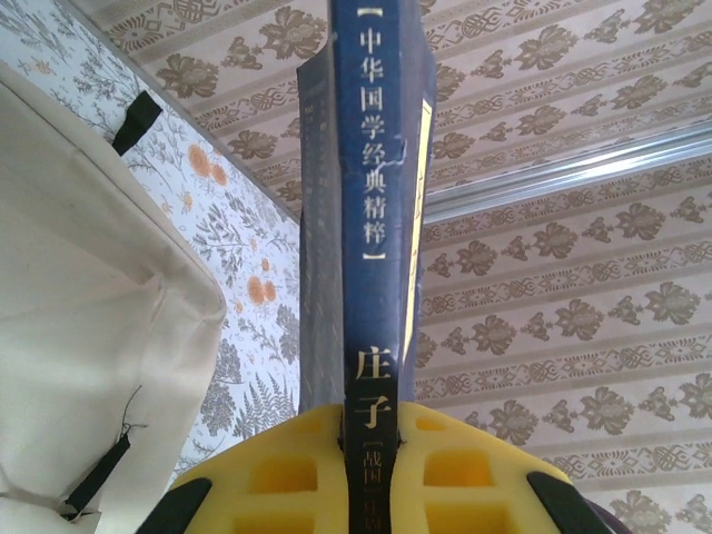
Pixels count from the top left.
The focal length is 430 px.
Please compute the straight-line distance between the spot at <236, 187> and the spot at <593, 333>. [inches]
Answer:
22.8in
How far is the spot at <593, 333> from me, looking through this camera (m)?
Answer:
0.669m
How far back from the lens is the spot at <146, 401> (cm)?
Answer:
27.1cm
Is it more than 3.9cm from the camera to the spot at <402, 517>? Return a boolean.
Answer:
true
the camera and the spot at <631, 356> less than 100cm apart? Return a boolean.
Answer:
true
